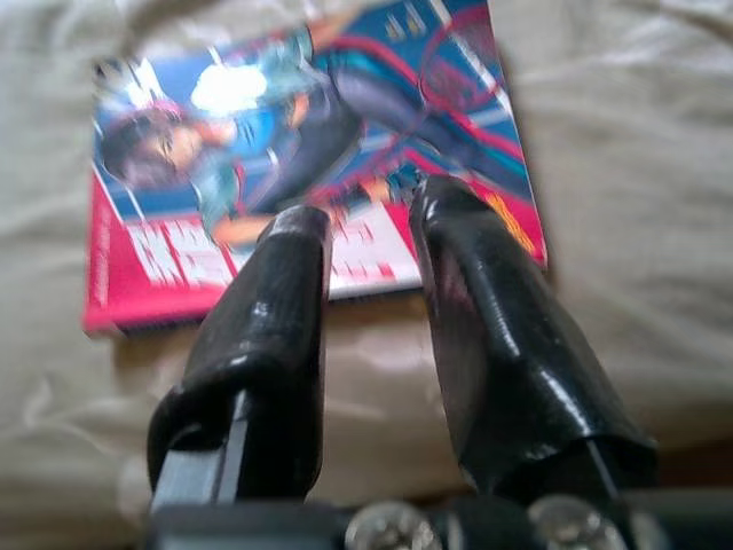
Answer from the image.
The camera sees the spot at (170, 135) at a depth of 0.253 m.
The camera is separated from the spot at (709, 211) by 0.195 m.
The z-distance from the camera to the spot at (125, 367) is 0.220 m.
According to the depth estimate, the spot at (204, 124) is 0.251 m from the camera.
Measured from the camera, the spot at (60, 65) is 0.284 m away.
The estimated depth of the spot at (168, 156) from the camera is 0.249 m.
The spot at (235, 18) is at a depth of 0.273 m.
